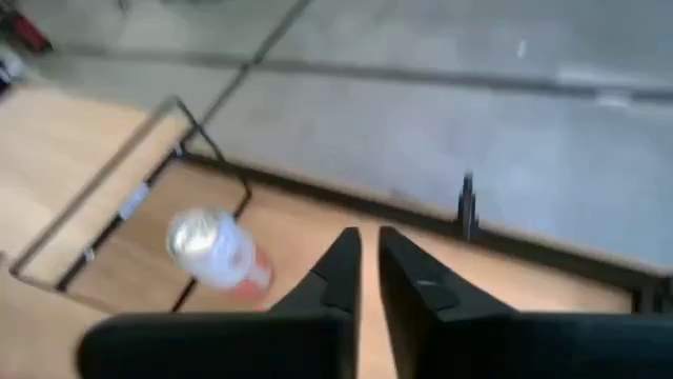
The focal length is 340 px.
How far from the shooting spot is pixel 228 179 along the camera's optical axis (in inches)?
19.91

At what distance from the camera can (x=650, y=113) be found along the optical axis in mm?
1303

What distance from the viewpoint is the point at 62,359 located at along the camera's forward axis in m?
0.41

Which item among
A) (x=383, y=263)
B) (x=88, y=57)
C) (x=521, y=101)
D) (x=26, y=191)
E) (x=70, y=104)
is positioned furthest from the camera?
(x=88, y=57)

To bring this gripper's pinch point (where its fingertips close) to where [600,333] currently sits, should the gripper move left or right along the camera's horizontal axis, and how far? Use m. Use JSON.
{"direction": "right", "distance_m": 0.017}

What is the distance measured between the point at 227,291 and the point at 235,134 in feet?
5.21

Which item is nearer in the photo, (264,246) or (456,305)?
(456,305)

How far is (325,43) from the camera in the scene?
2106 millimetres

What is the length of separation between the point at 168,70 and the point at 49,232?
8.338 ft

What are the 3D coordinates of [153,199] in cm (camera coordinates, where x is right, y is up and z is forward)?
(-28.2, -1.6, 52.5)

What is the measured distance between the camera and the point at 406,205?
0.40 m

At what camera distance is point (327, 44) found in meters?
2.09

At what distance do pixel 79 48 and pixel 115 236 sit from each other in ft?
11.60

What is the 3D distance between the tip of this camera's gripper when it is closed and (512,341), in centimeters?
6.9

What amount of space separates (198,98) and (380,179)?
1392mm

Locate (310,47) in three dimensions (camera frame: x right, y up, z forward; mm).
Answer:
(-156, 876, 2122)

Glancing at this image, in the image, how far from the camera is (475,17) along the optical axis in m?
1.88

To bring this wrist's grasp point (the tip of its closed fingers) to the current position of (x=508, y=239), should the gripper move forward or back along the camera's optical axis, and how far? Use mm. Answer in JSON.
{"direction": "forward", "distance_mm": 245}

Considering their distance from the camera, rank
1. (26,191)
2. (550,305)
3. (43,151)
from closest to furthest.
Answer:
(550,305), (26,191), (43,151)

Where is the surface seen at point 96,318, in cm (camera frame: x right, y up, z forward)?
(-30.4, -16.4, 43.1)

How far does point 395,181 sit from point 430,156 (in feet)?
0.61

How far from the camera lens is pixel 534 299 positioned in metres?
0.32

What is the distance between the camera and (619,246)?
1.07 meters

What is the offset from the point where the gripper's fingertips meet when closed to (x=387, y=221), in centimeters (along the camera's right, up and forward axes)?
(5.0, -2.0, 29.4)

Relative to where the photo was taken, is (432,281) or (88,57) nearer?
(432,281)

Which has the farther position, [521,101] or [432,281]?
[521,101]

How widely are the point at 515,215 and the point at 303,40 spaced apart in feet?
5.51
